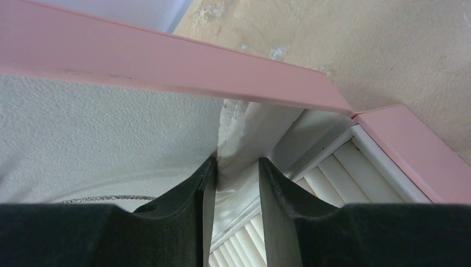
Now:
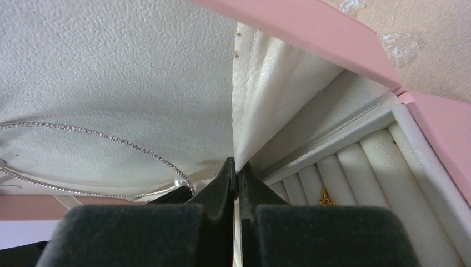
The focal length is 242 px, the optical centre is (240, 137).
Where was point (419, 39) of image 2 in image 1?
[330, 69]
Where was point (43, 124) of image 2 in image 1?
hidden
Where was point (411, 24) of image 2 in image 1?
[321, 60]
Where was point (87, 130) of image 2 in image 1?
hidden
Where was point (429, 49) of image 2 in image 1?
[339, 74]
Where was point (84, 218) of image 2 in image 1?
on the gripper
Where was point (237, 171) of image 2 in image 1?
on the gripper
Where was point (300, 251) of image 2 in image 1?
on the gripper
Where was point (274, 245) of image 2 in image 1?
on the gripper
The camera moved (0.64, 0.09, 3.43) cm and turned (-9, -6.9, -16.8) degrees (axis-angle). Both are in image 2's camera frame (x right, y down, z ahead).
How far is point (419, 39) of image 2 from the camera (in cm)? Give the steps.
Same point in image 1: (330, 69)
Lens distortion: small
Without the rotation = (330, 69) rotated by (9, 6.9, 16.8) degrees = (394, 58)
Parallax in x = 394 - 419 = -25 px
Pixels from centre = 394 - 240 = 154 px
Depth = (focal length * move right - pixels from centre * move ahead) / parallax = (242 * 0.64 - 154 * 3.43) / (-25) = (154.88 - 528.22) / (-25) = -373.34 / (-25) = 14.9 cm
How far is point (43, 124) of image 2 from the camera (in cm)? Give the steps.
Same point in image 1: hidden, so can't triangulate
Depth by eye: about 12.8 cm
